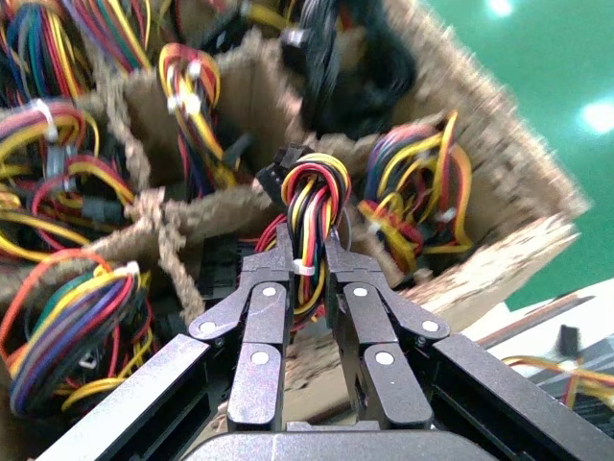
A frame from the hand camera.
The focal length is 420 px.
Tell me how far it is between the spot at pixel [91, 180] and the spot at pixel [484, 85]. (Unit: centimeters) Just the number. 22.2
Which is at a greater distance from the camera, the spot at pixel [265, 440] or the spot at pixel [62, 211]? spot at pixel [62, 211]
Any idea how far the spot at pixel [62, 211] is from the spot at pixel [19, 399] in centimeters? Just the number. 10.3
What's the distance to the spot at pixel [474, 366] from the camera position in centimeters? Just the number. 8.7
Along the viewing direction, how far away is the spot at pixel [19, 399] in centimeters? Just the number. 14.1
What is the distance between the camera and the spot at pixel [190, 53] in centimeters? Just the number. 20.2
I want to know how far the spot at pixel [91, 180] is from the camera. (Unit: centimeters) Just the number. 21.9
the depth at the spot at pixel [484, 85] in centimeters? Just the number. 23.9
